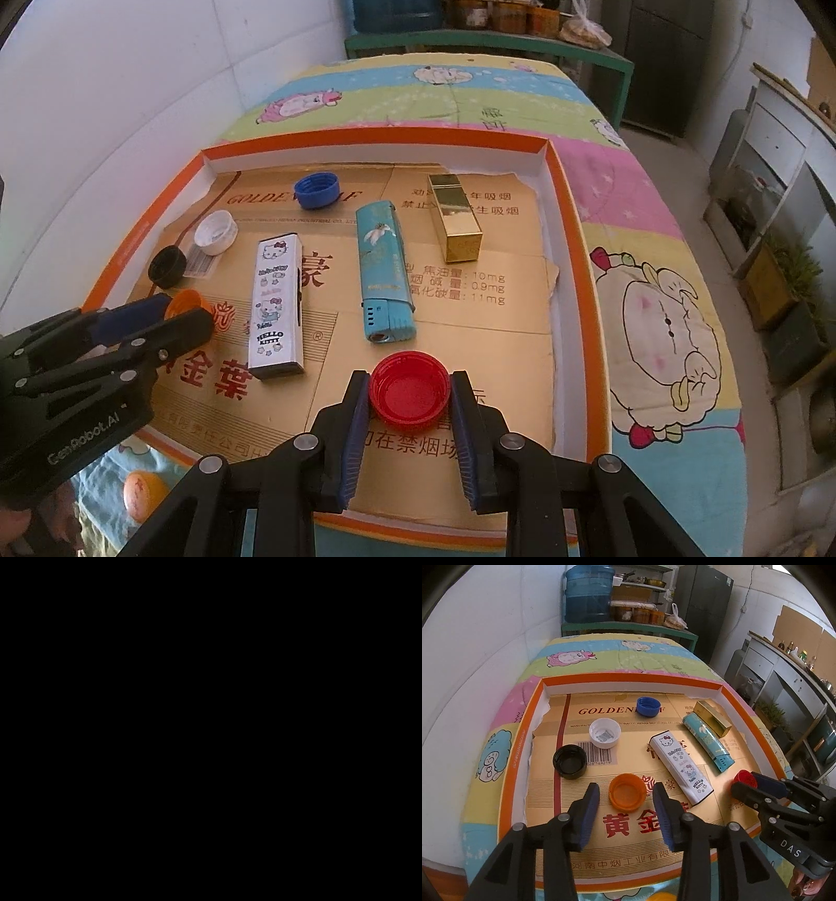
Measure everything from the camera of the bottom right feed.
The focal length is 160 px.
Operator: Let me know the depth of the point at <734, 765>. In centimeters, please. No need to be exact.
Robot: 16 cm.
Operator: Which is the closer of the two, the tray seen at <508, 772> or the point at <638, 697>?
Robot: The tray seen at <508, 772>.
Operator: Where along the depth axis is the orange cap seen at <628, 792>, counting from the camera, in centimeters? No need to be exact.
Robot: 13 cm.
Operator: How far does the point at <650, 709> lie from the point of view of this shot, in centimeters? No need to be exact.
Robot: 19 cm.
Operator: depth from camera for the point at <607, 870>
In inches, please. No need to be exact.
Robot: 4 in.
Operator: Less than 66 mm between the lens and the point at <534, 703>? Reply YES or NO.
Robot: NO.
